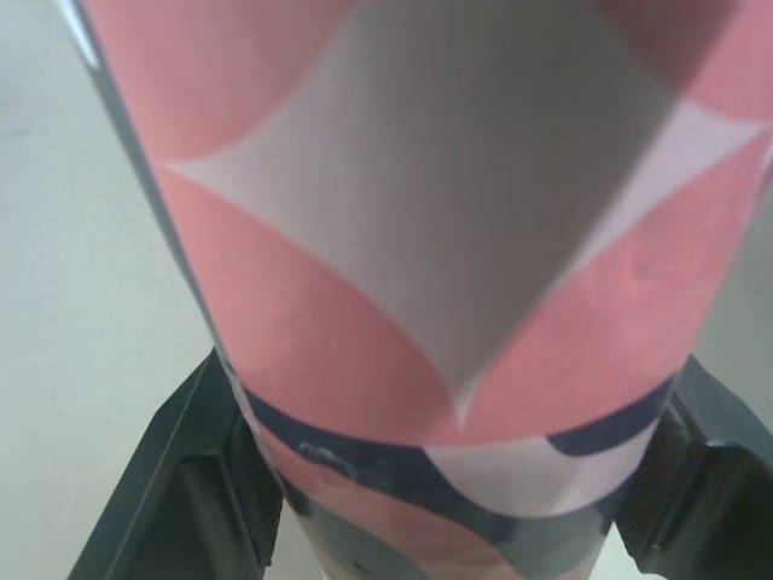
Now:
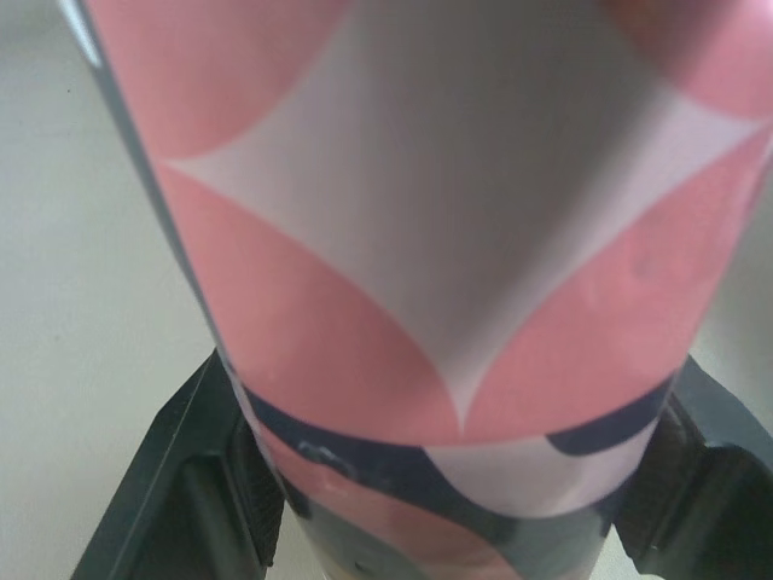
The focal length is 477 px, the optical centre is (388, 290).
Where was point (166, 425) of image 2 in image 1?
on the gripper
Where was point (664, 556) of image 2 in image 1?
on the gripper
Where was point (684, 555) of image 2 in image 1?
on the gripper
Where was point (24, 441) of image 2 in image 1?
out of view
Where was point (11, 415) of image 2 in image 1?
out of view
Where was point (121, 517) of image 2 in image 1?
on the gripper
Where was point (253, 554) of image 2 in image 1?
on the gripper
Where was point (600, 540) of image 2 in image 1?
on the gripper
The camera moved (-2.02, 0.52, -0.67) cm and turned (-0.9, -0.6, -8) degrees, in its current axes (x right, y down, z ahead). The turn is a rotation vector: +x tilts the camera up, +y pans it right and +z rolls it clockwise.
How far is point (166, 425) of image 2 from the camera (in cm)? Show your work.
Same point in image 1: it moves with the camera, so can't triangulate
Depth by eye ≈ 6.5 cm
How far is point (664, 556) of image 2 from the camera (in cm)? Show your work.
Same point in image 1: it moves with the camera, so can't triangulate
Depth by eye ≈ 6.6 cm
